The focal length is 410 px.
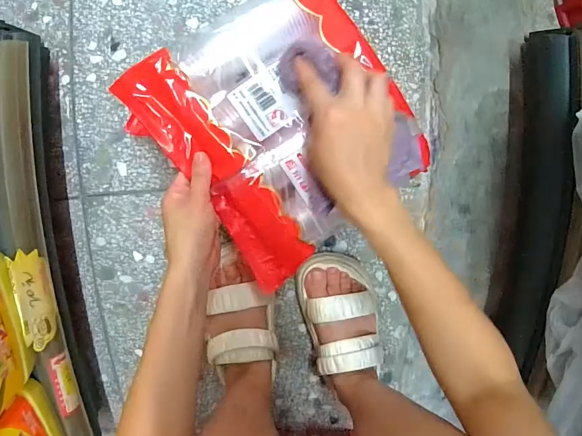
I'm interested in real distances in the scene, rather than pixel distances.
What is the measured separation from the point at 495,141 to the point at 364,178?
0.339m

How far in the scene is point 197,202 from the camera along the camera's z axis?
399mm

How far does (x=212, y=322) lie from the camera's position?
0.551 m

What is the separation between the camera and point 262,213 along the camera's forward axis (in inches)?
16.96

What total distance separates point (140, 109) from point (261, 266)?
0.722 feet

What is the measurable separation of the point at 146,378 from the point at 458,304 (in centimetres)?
28.6

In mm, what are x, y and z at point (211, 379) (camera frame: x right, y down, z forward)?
(-130, 266, 637)

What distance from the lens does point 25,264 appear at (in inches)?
15.66

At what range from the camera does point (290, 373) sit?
64.6 cm

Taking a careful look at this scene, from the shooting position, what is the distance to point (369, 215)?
1.171ft

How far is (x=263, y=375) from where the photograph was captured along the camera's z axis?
20.12 inches

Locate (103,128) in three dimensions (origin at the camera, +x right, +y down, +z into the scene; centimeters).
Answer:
(-25.2, -12.9, 51.5)

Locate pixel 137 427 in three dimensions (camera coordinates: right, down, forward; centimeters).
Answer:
(-13.5, 18.3, 31.3)

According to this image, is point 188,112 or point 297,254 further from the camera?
point 297,254

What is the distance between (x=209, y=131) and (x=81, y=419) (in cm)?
43.5

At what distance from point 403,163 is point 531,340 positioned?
1.178 feet

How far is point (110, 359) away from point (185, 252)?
1.153ft

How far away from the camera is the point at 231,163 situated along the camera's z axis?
41.0 centimetres

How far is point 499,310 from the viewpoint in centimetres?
61.7
